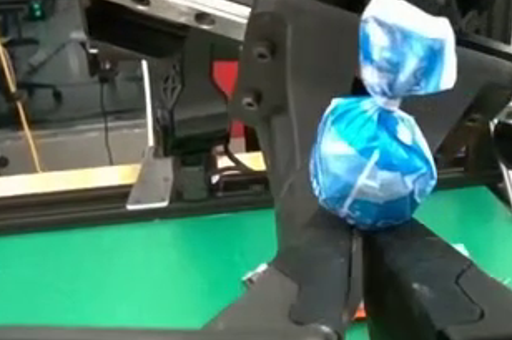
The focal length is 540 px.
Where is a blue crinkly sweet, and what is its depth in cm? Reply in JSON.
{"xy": [371, 156], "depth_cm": 8.7}
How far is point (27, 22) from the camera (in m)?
3.447
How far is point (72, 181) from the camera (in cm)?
74.3
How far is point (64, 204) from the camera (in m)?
0.676
